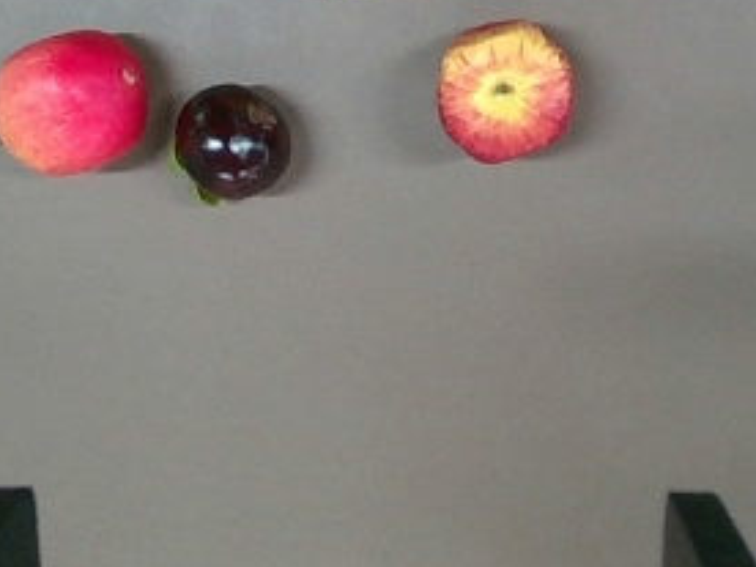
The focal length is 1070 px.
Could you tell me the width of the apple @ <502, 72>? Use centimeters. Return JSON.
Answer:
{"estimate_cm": 6.4}
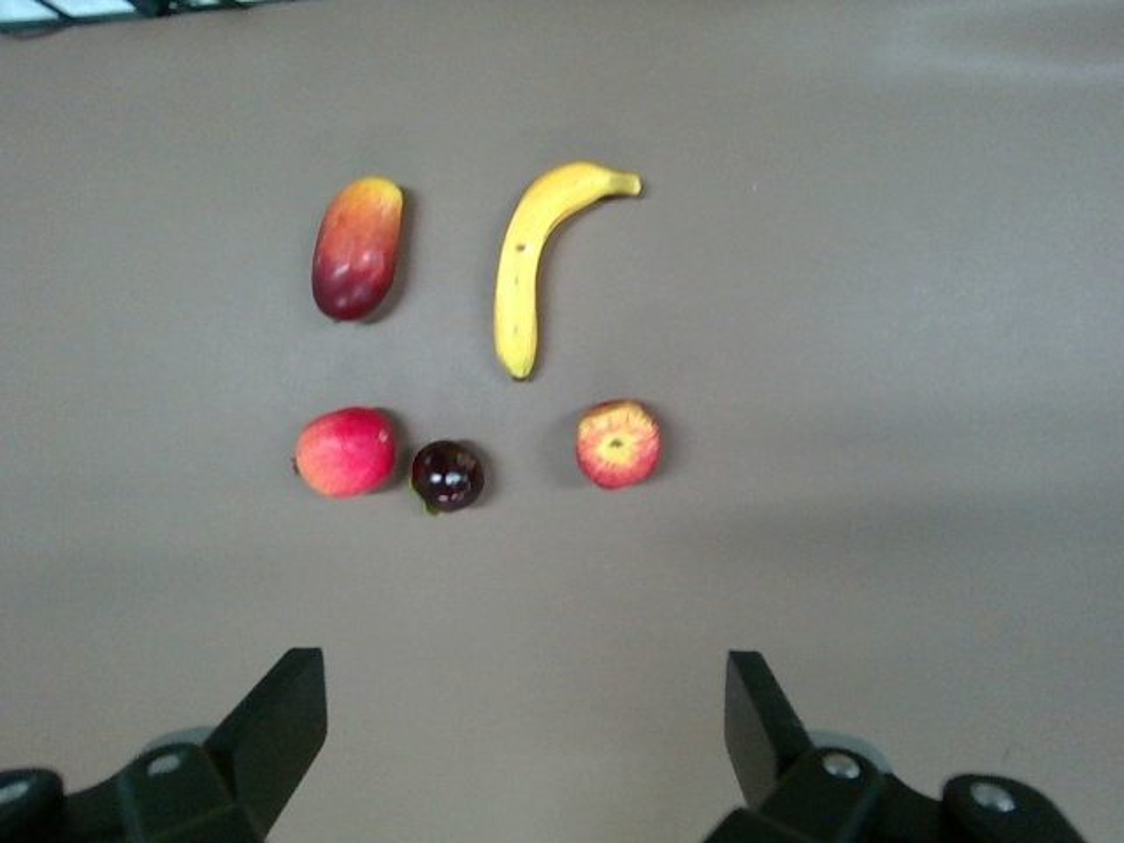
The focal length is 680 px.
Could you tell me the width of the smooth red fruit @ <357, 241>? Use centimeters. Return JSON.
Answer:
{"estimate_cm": 6.3}
